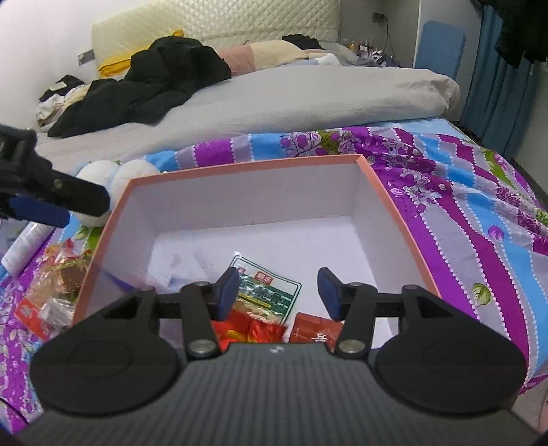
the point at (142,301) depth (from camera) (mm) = 75
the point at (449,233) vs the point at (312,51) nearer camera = point at (449,233)
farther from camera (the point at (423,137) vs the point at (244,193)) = point at (423,137)
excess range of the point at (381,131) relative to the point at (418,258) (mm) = 324
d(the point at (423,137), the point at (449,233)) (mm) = 316
